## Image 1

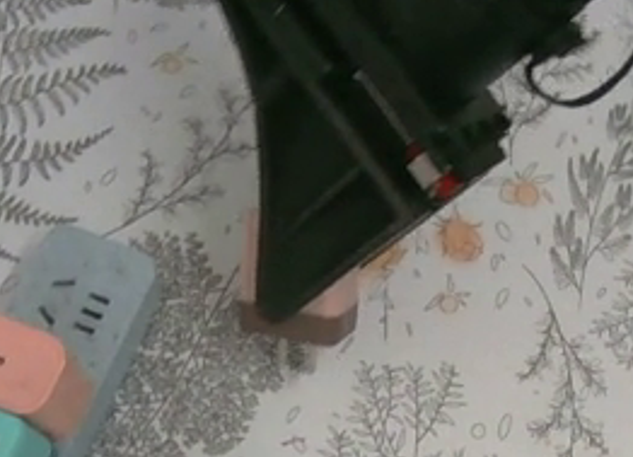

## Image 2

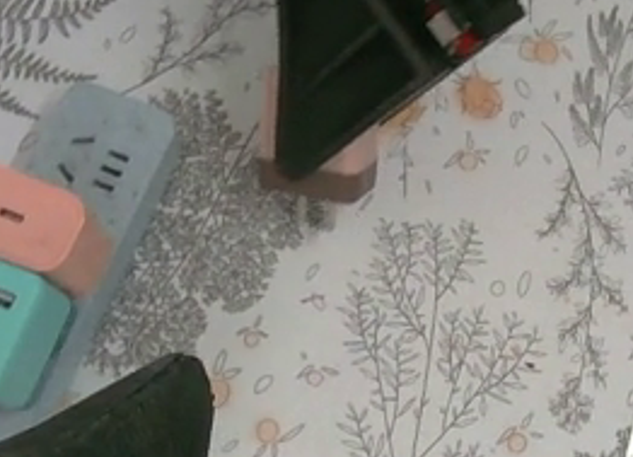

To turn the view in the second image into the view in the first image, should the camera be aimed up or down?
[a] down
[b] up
b

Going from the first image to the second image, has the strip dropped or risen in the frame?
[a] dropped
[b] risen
b

